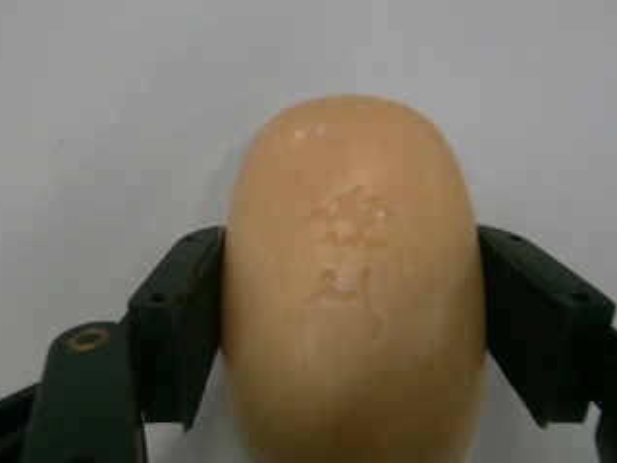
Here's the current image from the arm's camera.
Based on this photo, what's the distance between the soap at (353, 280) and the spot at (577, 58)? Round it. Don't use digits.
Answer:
twelve centimetres
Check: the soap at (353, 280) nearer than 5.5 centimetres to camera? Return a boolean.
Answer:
false
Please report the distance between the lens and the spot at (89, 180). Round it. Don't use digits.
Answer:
thirteen centimetres
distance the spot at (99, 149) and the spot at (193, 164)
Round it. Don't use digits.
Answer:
three centimetres
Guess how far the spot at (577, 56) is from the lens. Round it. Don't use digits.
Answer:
thirteen centimetres
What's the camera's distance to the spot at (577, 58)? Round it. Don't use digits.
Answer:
thirteen centimetres
